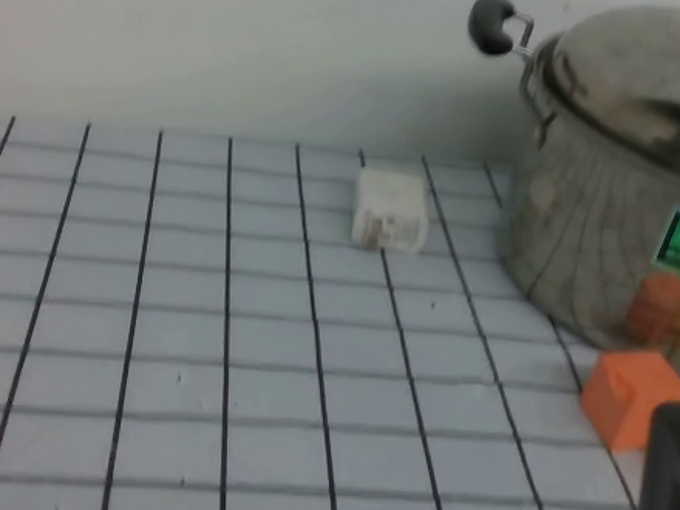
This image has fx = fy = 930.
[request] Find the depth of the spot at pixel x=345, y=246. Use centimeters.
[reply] About 59.6 centimeters.
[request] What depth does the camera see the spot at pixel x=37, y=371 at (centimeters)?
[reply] About 45.0 centimeters.
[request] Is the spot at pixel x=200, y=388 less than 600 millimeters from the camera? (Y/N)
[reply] Y.
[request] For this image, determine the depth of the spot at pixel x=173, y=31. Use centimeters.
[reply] About 66.3 centimeters.
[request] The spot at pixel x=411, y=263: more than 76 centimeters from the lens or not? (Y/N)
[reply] N.
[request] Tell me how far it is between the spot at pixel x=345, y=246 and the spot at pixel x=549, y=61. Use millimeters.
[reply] About 169 millimeters.
